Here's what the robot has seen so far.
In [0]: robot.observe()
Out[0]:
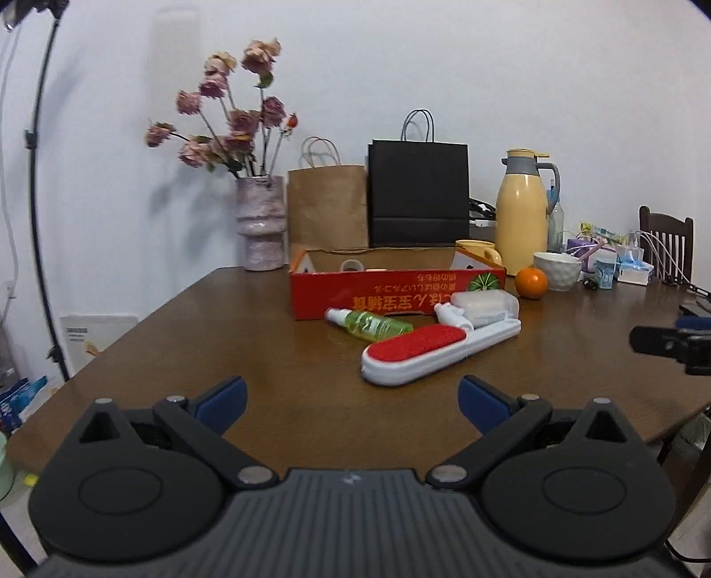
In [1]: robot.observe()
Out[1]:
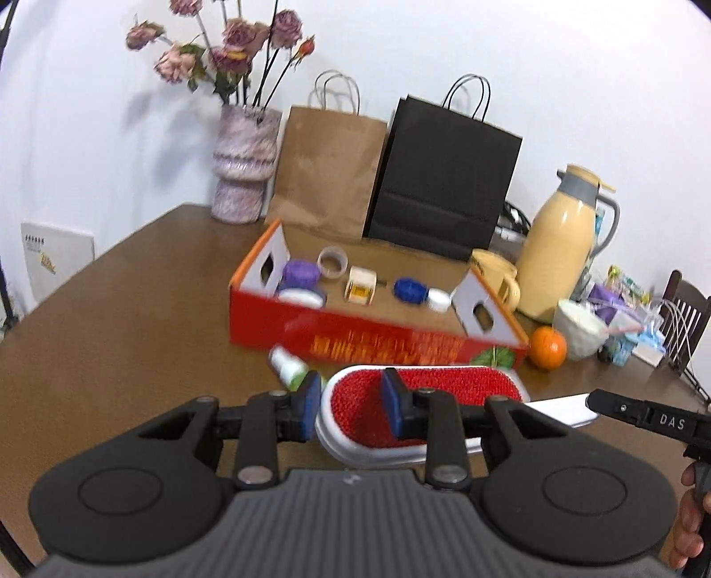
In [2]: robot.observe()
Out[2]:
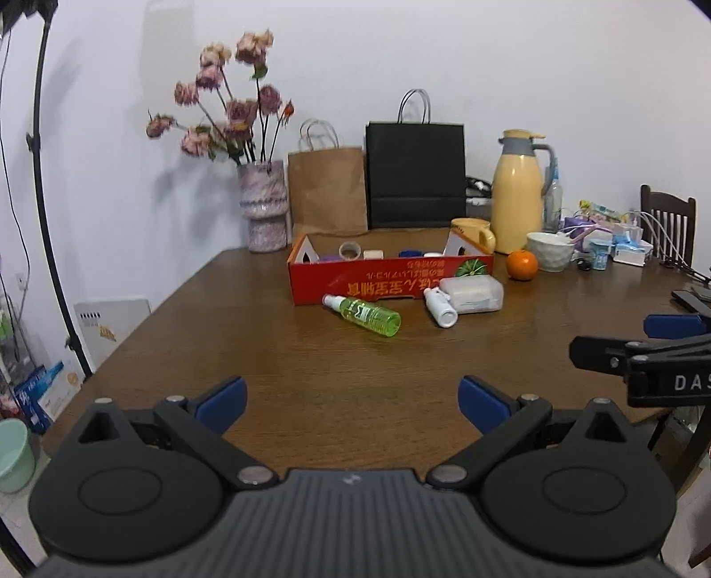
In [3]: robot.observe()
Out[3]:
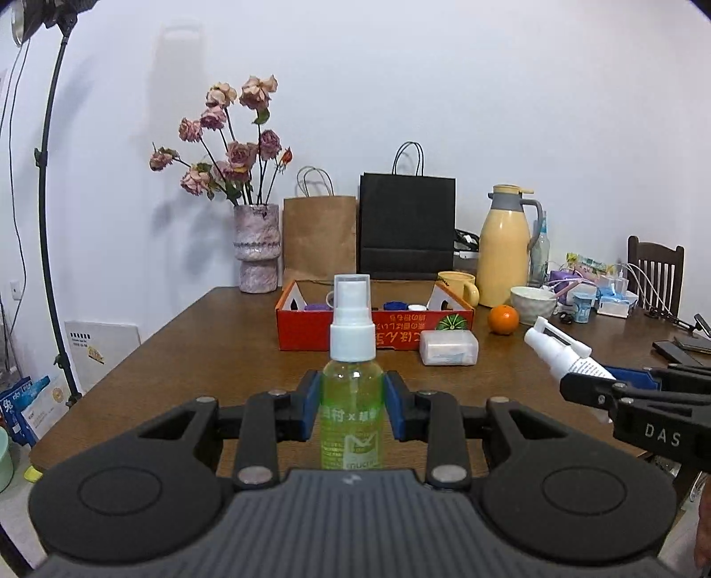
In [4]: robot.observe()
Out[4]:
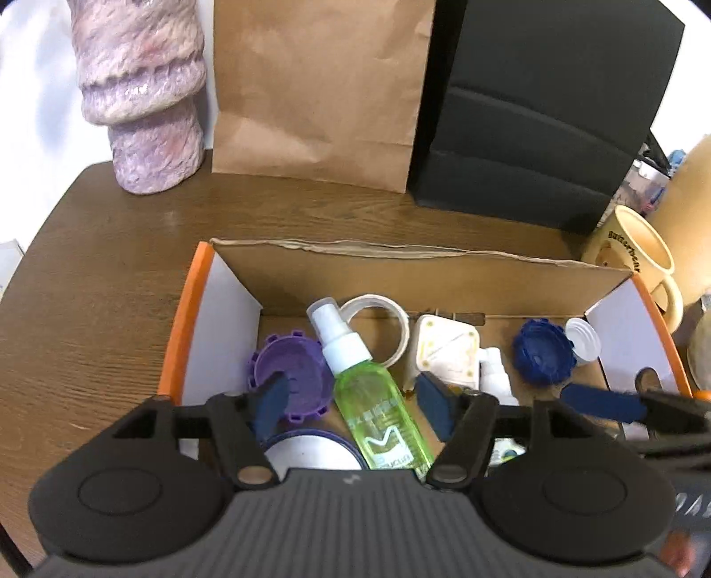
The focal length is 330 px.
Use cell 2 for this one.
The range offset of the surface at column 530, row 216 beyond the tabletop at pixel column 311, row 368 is 34 centimetres.
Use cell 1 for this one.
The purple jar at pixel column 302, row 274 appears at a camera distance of 47 centimetres.
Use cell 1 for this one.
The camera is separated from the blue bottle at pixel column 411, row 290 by 52 centimetres.
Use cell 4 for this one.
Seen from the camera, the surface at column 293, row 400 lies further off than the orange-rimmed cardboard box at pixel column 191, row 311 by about 3 centimetres.
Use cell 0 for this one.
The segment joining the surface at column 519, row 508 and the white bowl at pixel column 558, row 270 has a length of 67 centimetres.
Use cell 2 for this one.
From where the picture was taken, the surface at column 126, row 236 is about 93 centimetres away.
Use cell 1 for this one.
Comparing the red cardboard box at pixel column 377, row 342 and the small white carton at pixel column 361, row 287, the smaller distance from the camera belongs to the red cardboard box.
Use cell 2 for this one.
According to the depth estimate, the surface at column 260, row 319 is 49 centimetres from the camera.
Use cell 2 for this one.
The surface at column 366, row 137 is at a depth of 80 centimetres.
